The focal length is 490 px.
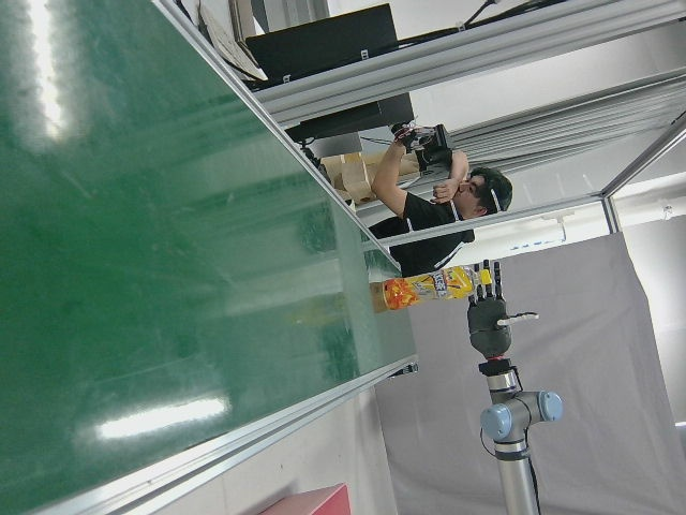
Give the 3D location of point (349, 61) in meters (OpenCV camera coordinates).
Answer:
(0.007, -0.251, 0.636)

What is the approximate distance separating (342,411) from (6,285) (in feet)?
3.877

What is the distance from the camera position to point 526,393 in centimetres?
128.2

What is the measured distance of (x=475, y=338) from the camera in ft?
4.585

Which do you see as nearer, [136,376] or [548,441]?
[136,376]

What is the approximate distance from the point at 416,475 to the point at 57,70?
1.726m

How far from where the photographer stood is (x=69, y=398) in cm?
16.8

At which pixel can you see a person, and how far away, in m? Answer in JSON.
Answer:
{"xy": [429, 214], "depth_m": 1.908}

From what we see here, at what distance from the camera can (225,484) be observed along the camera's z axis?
0.650 meters

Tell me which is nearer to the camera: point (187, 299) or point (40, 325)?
point (40, 325)

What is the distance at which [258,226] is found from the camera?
389mm

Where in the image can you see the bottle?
(429, 288)

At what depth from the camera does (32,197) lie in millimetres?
172

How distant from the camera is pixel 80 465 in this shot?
168mm

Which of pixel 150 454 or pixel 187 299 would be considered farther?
pixel 187 299

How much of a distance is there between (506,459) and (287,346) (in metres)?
0.977

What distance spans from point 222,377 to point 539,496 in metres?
1.628

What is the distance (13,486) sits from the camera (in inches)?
5.65

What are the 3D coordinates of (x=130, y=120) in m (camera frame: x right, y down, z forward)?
(-0.104, -0.066, 0.241)
